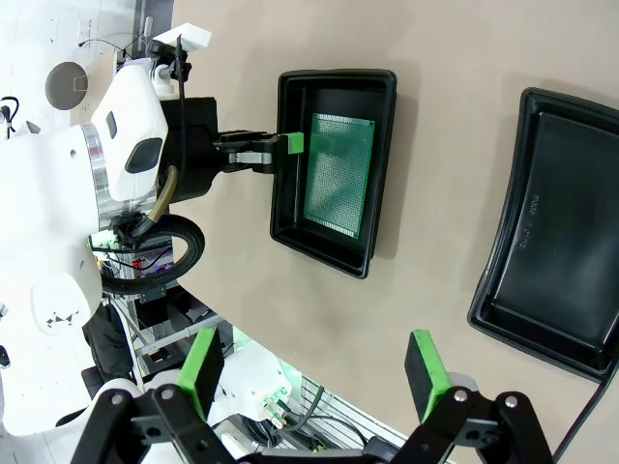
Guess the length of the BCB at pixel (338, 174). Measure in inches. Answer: 4.7
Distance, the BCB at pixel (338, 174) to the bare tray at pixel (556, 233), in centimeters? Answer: 21.8
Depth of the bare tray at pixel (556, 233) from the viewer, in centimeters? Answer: 21.9
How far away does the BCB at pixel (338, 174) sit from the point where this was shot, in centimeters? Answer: 35.3
